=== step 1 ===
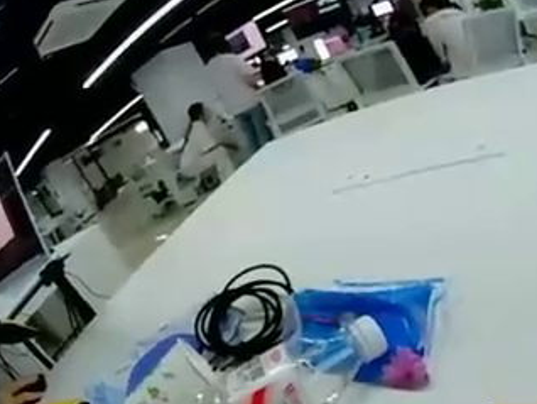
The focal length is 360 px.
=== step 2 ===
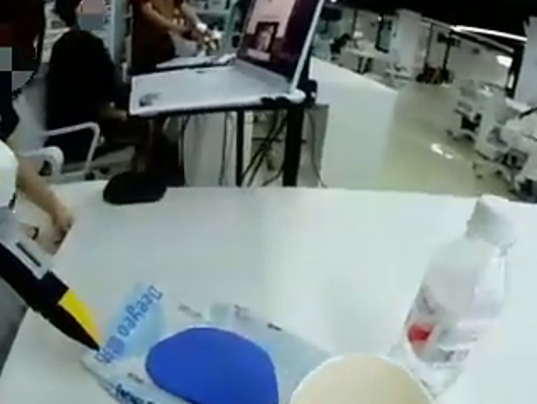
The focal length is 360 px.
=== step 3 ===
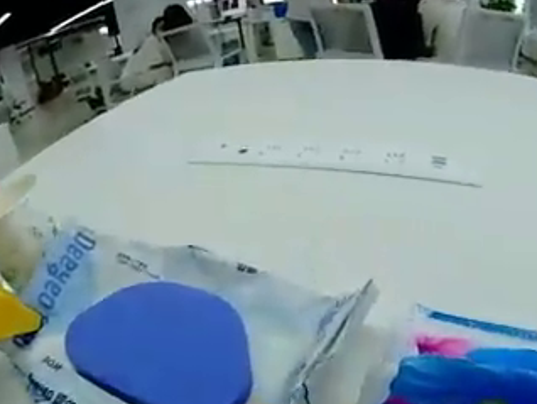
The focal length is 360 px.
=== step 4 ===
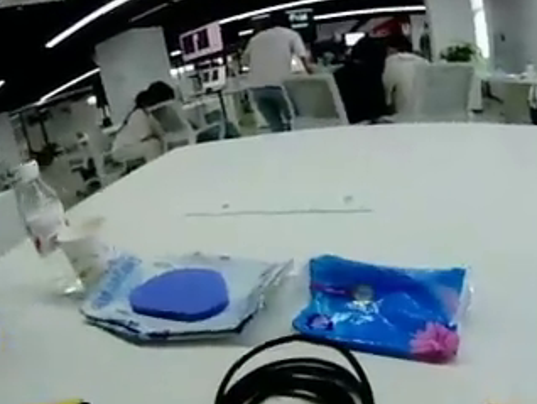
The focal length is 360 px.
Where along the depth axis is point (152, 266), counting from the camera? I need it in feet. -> ~1.3 ft
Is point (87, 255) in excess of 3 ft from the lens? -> no
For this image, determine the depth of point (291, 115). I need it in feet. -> ~7.9 ft
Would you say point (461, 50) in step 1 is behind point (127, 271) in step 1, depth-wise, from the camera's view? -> no
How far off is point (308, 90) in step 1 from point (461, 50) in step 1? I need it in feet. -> ~5.1 ft
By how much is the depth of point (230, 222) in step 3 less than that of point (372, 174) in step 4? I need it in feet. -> 1.1 ft
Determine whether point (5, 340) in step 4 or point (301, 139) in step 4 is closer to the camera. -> point (5, 340) in step 4
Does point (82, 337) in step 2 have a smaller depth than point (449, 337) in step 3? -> no
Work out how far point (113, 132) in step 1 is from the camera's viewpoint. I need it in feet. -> ~17.4 ft
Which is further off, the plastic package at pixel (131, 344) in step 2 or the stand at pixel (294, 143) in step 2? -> the stand
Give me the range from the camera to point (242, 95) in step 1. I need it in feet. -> ~10.8 ft
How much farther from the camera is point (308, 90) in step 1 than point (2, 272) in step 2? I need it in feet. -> 9.5 ft
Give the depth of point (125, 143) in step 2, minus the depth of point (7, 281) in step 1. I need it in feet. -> 3.2 ft
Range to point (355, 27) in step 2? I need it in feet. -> ~16.6 ft
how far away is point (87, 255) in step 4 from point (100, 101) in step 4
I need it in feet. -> ~19.0 ft
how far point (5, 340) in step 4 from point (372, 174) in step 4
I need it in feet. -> ~2.0 ft
